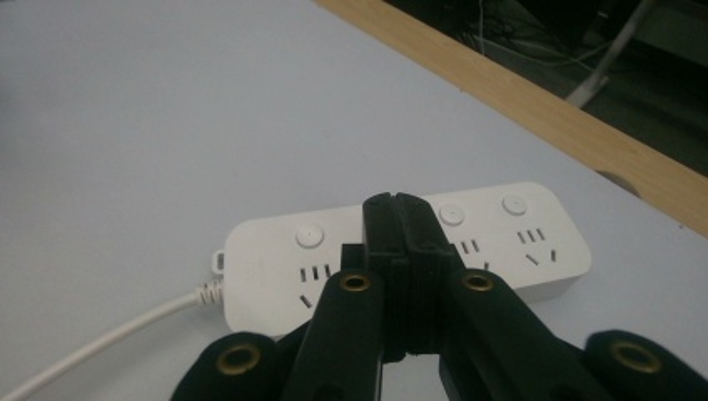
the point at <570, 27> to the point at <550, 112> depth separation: 125.1 centimetres.
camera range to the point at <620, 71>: 170.2 centimetres.
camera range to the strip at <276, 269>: 19.1 centimetres.
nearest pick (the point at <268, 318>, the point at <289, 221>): The point at <268, 318>.
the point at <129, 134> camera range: 28.0 centimetres.
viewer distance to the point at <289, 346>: 6.5 centimetres.
